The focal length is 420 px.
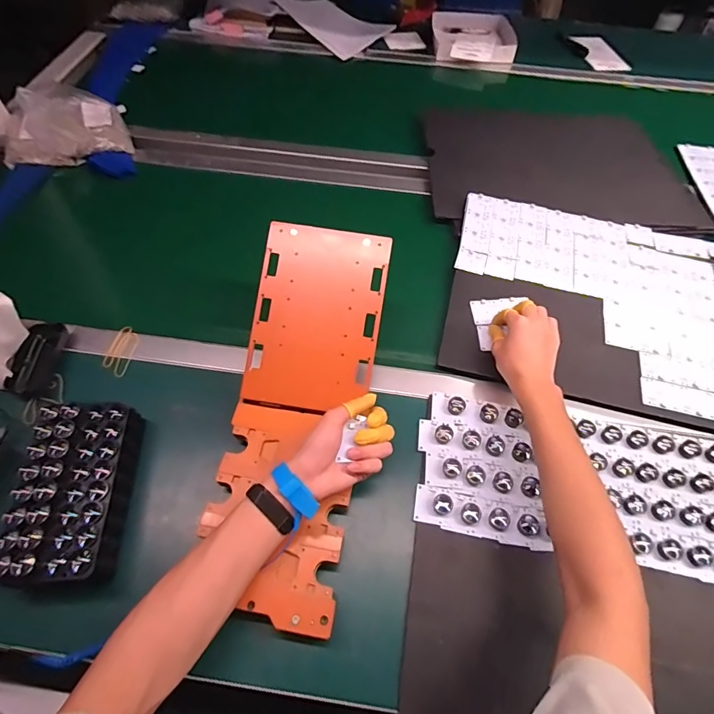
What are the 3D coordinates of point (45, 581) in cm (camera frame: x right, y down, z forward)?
(-30.7, 22.1, 41.8)

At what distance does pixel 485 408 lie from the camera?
573 millimetres

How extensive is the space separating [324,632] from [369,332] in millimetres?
330

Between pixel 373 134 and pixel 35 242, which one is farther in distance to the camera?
pixel 373 134

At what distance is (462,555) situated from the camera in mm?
490

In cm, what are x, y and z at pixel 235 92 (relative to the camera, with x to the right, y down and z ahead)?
(-34.3, -74.7, 119.9)

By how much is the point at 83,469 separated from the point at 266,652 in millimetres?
280

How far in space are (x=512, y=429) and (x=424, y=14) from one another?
3.745 ft

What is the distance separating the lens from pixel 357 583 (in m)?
0.47

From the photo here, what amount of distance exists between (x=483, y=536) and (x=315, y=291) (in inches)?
14.21

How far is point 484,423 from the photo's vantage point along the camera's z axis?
573 millimetres

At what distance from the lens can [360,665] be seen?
0.43 meters

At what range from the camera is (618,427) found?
1.869ft

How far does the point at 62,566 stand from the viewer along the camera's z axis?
42.6 cm

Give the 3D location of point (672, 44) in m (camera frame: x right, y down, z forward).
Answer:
(1.351, -1.337, 1.813)

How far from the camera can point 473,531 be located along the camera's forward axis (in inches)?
19.66

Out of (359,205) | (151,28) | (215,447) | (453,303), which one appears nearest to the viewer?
(215,447)

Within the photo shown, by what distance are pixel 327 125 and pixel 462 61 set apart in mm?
474

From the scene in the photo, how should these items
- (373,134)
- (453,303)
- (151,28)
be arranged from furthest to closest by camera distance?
(373,134), (151,28), (453,303)

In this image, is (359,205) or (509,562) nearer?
(509,562)

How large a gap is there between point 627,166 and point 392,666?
85.9cm

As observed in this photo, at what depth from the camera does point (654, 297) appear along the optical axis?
0.68m

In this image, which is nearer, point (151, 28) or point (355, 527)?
point (355, 527)
